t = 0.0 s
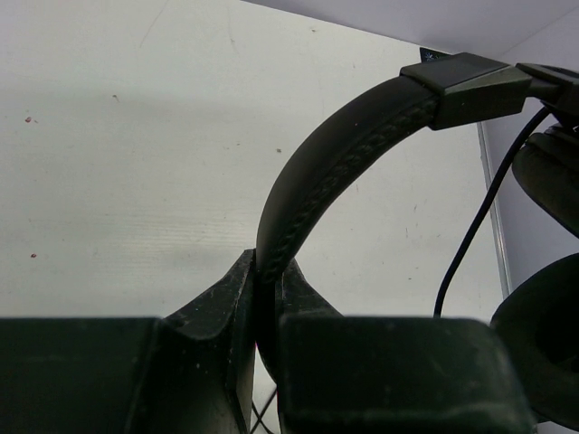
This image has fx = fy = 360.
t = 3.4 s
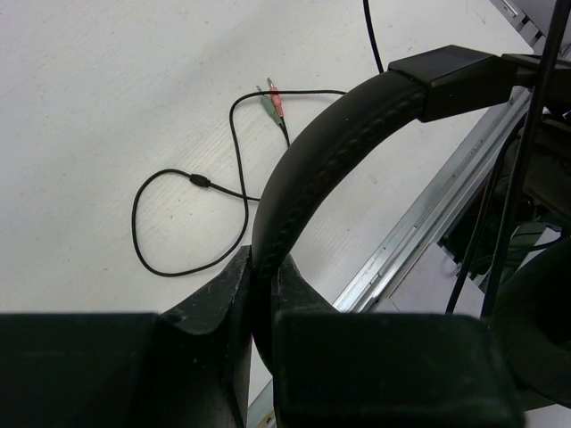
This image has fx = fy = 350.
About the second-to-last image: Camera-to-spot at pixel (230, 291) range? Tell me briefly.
It's about 9.9 cm away.
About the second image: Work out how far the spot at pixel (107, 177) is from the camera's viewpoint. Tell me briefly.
34.5 cm or so.
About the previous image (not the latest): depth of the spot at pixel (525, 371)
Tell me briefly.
About 14.9 cm.
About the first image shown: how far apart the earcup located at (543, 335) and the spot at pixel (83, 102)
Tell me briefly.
My estimate is 45.4 cm.
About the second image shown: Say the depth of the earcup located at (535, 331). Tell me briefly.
Close to 14.8 cm.
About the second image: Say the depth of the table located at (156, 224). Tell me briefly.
The table located at (156, 224) sits about 35.2 cm away.
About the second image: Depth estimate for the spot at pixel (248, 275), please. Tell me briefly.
About 11.1 cm.
